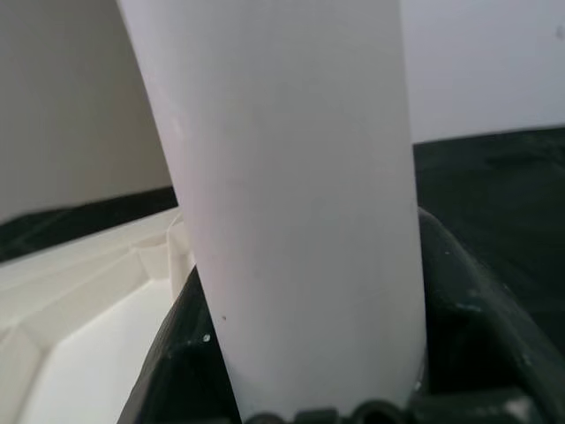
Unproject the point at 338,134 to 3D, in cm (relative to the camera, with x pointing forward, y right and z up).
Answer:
(5.8, 0.9, 1.2)

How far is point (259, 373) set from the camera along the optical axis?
57 mm

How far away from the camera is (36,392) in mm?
182

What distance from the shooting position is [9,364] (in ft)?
0.660

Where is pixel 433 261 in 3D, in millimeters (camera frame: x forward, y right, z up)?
(63, 27, -9)

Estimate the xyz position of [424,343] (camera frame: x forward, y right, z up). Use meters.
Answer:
(0.061, 0.024, -0.023)

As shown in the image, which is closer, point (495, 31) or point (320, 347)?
point (320, 347)

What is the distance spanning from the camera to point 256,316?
0.180ft

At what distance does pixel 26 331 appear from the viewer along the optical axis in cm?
22.3

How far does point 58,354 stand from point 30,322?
4.5 cm

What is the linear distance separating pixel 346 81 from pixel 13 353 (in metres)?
0.250

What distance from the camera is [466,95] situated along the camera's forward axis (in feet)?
1.363

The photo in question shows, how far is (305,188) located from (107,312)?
0.225 metres

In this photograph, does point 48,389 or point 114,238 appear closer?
point 48,389

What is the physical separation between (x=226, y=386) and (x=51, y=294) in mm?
251

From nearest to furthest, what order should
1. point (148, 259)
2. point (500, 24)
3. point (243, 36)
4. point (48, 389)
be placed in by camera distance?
point (243, 36), point (48, 389), point (148, 259), point (500, 24)

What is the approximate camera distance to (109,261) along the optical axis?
27.4cm

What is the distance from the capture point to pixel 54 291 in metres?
0.257

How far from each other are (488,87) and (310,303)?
0.451m

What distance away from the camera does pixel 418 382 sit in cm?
6.1

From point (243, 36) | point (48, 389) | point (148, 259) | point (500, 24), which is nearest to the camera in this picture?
point (243, 36)

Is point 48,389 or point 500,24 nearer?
point 48,389
